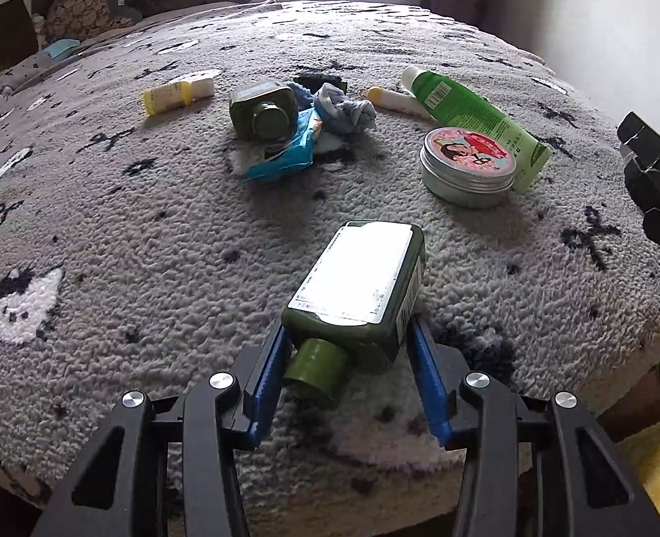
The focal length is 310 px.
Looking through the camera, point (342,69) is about 33.0cm away.
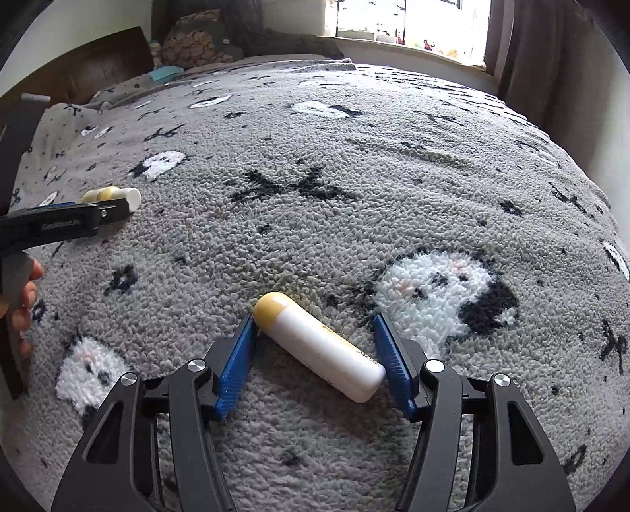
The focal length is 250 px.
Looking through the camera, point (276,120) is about 27.5cm away.
